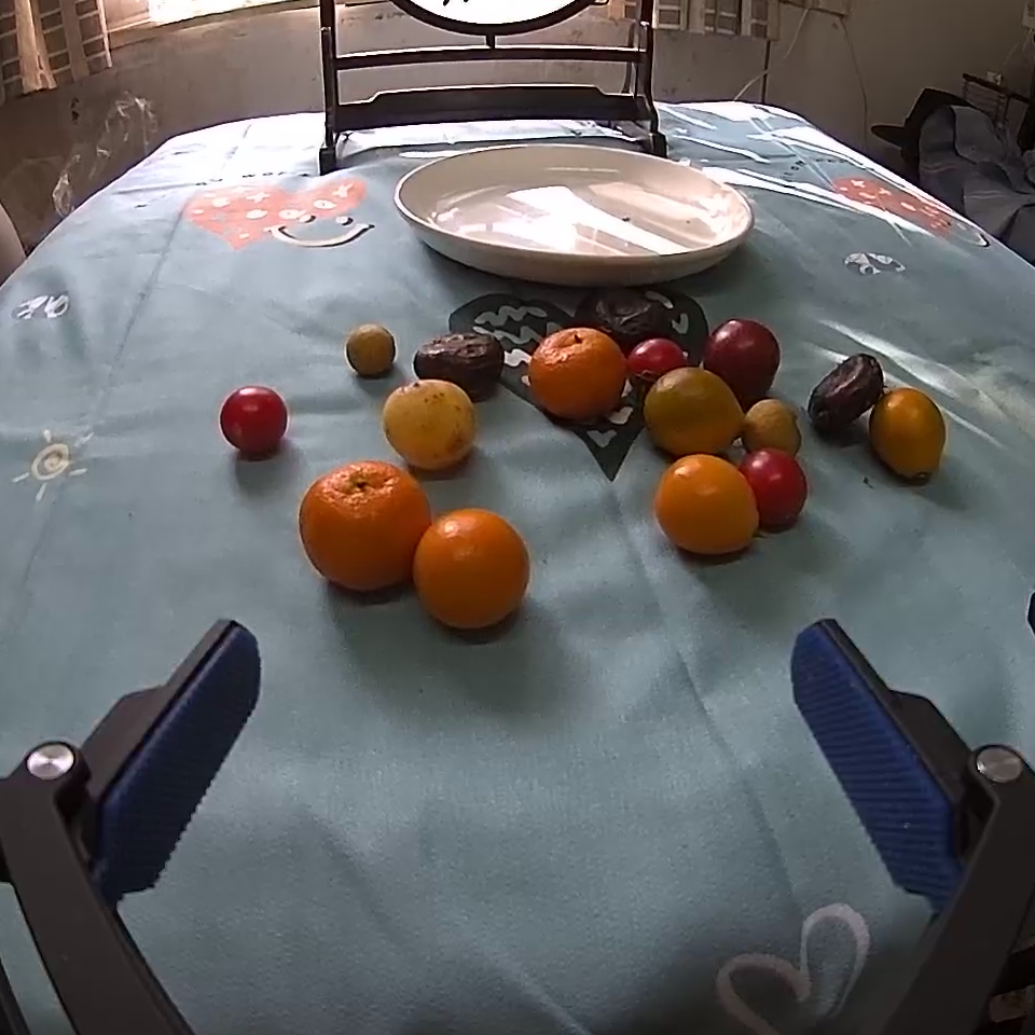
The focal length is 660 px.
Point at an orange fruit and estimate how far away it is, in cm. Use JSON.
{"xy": [363, 516], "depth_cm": 21.0}
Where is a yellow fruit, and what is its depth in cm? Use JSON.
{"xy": [429, 415], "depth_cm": 25.9}
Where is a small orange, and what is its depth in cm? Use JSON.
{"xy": [579, 371], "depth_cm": 28.9}
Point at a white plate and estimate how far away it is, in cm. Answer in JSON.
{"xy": [574, 216], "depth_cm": 48.7}
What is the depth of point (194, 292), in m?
0.387
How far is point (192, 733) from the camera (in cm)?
8.3
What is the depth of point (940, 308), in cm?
39.4
